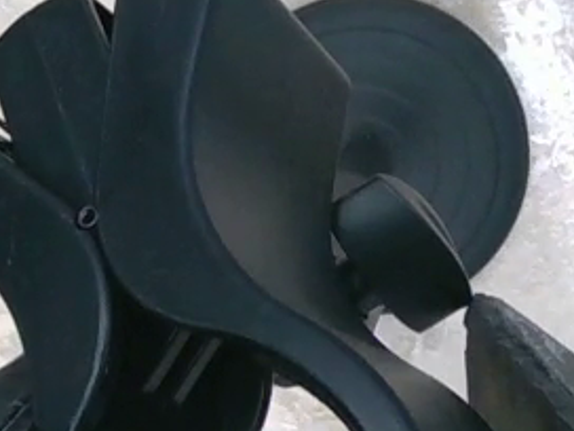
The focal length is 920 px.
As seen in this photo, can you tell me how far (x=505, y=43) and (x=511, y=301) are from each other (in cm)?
9.1

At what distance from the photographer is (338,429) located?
34.7cm

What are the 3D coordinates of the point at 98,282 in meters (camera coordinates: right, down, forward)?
(-0.020, 0.007, 0.098)

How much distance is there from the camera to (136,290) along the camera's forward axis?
0.096 m

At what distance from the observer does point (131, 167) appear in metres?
0.099

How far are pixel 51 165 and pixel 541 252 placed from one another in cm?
24.3

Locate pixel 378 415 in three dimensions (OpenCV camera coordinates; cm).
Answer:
(0.9, 1.9, 8.6)

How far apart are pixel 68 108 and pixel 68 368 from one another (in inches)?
1.23

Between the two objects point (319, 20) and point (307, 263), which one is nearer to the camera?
point (307, 263)

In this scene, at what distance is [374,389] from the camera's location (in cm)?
8.7

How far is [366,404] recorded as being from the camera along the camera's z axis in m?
0.087

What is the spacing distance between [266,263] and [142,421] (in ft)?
0.069

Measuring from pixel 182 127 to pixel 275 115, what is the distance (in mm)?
17

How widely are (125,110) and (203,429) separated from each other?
0.115 ft

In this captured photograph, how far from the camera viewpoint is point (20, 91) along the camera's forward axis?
0.112 m

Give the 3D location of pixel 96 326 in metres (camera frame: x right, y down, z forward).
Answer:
(-0.020, 0.012, 0.097)

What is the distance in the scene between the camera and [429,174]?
30.9 centimetres

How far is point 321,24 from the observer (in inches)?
12.00

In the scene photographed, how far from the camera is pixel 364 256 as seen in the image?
0.118m

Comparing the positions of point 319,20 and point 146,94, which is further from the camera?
point 319,20
